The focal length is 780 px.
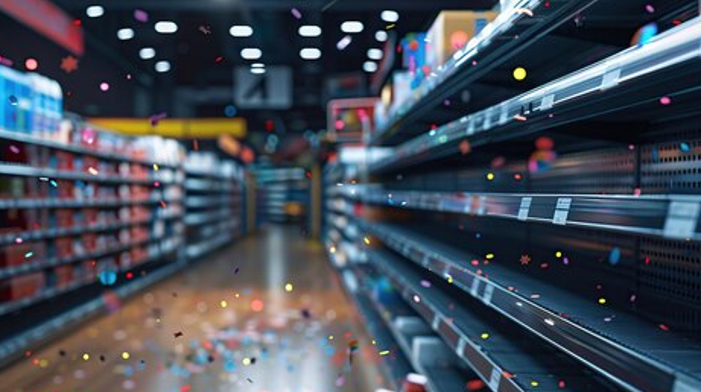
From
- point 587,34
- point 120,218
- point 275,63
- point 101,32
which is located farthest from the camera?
point 275,63

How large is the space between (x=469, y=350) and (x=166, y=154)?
9457 mm

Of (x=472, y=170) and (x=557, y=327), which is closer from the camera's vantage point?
(x=557, y=327)

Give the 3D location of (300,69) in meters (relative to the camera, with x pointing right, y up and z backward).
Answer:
(-1.00, 2.53, -15.77)

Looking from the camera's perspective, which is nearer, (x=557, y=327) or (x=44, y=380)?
(x=557, y=327)

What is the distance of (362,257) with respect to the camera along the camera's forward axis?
925cm

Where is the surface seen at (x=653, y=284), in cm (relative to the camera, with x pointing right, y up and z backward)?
(97, -28, -248)

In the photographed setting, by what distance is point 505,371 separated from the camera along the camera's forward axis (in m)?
2.44

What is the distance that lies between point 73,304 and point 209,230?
9620mm

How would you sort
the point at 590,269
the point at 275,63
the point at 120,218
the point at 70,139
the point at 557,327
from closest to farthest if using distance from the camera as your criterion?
the point at 557,327
the point at 590,269
the point at 70,139
the point at 120,218
the point at 275,63

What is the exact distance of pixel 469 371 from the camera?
12.9 feet

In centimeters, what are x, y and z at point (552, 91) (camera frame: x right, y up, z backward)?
(53, 27, -206)

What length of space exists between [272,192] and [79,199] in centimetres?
2959

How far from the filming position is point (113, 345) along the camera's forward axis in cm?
628

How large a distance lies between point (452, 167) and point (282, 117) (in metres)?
15.7

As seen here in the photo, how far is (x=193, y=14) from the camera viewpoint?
11.0m

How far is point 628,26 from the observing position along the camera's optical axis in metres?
2.49

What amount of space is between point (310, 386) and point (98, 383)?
1333mm

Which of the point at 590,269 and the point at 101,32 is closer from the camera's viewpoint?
the point at 590,269

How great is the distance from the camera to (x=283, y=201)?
120 feet

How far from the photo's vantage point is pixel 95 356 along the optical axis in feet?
19.1

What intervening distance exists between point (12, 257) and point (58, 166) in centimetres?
133

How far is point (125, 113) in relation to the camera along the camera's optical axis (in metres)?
16.0
